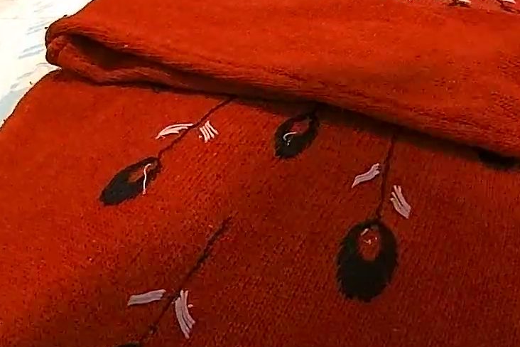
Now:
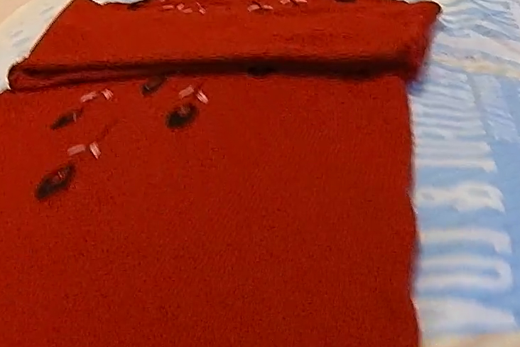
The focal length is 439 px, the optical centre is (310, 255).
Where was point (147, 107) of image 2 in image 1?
[288, 186]
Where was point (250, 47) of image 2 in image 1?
[475, 87]
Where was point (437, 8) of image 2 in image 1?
out of view
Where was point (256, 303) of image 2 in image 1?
out of view
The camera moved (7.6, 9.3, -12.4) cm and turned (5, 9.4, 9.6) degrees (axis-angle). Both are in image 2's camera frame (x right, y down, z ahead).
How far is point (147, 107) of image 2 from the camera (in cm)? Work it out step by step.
Match in image 1: (288, 186)
Lens distortion: too large to triangulate
Depth ≈ 27.3 cm
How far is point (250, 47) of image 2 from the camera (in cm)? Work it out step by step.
Match in image 1: (475, 87)
Lens distortion: too large to triangulate
Depth ≈ 30.7 cm
